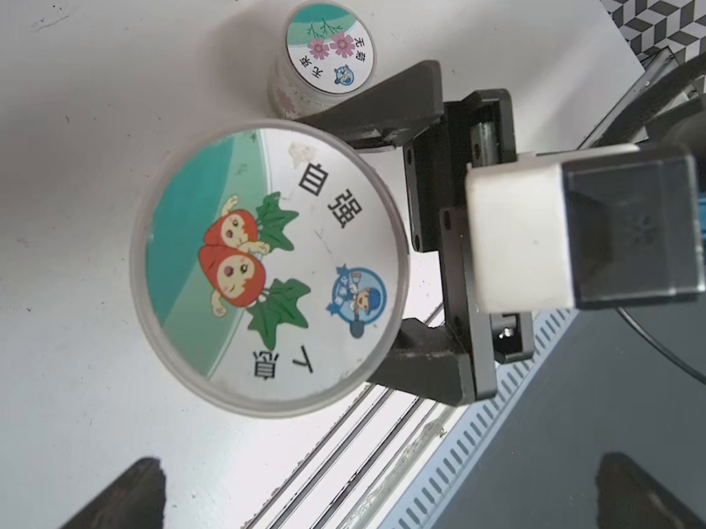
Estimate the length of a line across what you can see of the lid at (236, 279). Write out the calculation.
Physical span ≈ 8.7 cm
Endpoints: (137, 308), (403, 232)
Apparent span = sqrt((403 - 137)^2 + (308 - 232)^2) = 277 px
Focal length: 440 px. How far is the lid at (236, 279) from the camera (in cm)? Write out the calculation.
Depth = focal length * physical span / apparent span = 440 * 8.7 / 277 = 13.8 cm
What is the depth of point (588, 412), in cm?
51.4
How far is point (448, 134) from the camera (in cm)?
18.1
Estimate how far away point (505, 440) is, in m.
0.47
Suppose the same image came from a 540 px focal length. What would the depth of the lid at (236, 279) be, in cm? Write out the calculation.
Depth = focal length * physical span / apparent span = 540 * 8.7 / 277 = 17.0 cm
